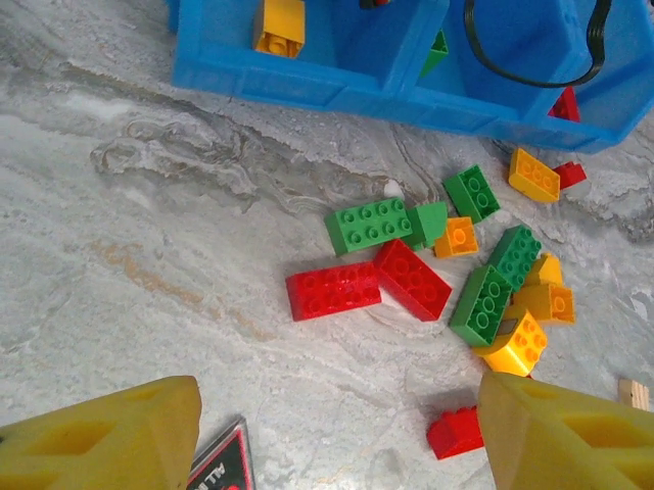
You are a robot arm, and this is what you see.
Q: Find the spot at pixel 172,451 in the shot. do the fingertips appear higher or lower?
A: In the shot, the fingertips appear higher than the spot at pixel 172,451.
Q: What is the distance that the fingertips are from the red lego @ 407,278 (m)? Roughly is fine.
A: 0.22 m in a straight line.
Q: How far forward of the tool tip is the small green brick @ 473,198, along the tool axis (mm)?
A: 280 mm forward.
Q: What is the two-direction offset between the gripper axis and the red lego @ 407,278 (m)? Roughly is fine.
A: Move the gripper 0.05 m right and 0.08 m down.
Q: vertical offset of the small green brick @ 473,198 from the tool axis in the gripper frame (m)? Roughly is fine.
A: Move 0.05 m down.
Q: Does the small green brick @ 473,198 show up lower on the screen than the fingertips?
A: No.
